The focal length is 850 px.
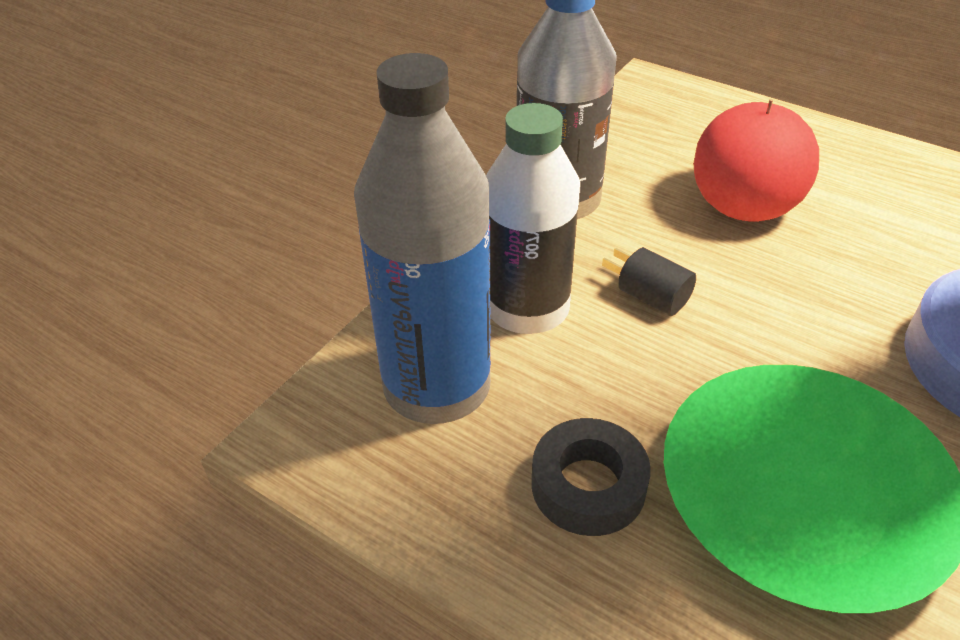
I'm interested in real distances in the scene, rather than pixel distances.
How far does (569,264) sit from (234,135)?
6.810ft

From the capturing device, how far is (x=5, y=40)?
2.80 meters

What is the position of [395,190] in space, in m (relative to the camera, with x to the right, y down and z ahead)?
(-0.037, -0.057, 0.373)

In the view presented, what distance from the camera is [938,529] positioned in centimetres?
40.8

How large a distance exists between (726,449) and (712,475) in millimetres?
21

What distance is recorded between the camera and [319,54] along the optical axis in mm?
2698

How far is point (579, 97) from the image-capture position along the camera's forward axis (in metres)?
0.53

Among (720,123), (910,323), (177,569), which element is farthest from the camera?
(177,569)

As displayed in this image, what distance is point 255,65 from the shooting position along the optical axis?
2655mm

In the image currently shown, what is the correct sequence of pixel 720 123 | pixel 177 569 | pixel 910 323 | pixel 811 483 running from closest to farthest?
1. pixel 811 483
2. pixel 910 323
3. pixel 720 123
4. pixel 177 569

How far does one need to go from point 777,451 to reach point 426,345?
0.644 feet

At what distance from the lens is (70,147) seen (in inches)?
92.51

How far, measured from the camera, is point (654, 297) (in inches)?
20.60

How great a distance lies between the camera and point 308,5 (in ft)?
9.66

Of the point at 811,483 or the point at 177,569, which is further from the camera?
the point at 177,569

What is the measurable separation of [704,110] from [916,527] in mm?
397

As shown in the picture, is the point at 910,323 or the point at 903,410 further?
the point at 910,323

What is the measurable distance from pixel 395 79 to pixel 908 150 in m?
0.48

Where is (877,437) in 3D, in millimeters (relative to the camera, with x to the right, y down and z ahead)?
(211, 62, 452)

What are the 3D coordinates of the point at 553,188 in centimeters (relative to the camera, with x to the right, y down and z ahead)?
(3.9, -7.0, 45.6)

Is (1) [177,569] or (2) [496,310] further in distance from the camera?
(1) [177,569]

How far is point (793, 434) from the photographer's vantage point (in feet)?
1.52

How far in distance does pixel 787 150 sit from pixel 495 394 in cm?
24.7
